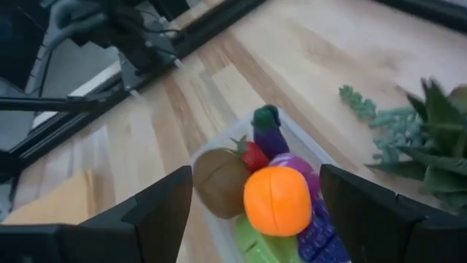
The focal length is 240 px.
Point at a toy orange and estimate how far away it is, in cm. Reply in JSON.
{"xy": [276, 193], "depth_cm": 16.7}
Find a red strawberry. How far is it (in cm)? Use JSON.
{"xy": [249, 150], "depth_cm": 23.6}
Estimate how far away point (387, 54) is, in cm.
30.0
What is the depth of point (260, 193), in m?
0.17
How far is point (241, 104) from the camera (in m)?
0.35
